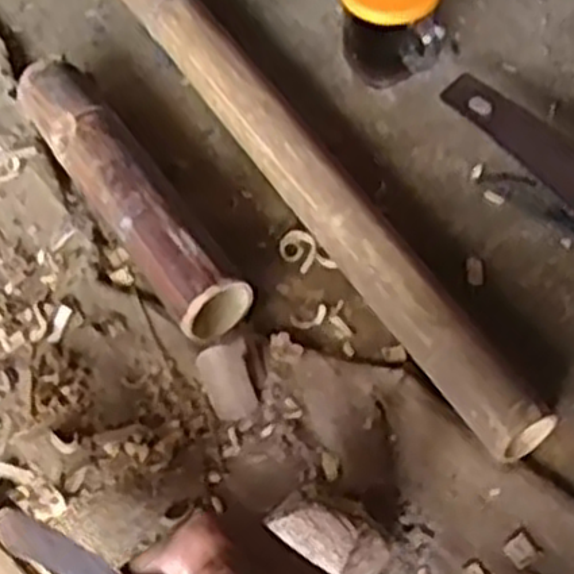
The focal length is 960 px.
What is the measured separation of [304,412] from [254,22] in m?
0.38

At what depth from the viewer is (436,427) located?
64.5 cm

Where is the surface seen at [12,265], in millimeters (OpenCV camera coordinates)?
(-206, -16, 727)

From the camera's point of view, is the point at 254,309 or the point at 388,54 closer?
the point at 254,309

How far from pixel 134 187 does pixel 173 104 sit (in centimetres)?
14.0

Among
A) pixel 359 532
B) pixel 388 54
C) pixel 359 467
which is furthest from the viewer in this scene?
pixel 388 54

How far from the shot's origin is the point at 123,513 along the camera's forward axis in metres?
0.62

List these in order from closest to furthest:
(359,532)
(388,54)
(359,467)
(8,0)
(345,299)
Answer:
(359,532)
(359,467)
(345,299)
(388,54)
(8,0)

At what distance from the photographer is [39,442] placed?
25.67 inches

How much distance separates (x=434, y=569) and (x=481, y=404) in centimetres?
10.9

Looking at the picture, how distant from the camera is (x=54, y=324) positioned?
69.0 cm

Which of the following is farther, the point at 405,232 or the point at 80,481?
the point at 405,232

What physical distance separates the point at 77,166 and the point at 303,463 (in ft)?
0.92

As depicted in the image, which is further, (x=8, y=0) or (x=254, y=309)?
(x=8, y=0)

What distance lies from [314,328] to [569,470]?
20.3 centimetres

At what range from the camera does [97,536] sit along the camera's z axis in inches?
24.01

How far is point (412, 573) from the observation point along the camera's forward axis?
59.5 centimetres

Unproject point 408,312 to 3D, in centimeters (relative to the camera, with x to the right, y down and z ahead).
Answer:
(8.2, 1.8, 65.0)

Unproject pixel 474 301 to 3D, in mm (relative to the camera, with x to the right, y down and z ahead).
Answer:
(140, 12, 720)

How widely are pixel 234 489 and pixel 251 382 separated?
76mm

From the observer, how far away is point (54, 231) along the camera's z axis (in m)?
0.74

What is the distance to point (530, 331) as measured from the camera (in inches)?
27.59

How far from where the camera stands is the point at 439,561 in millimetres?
601
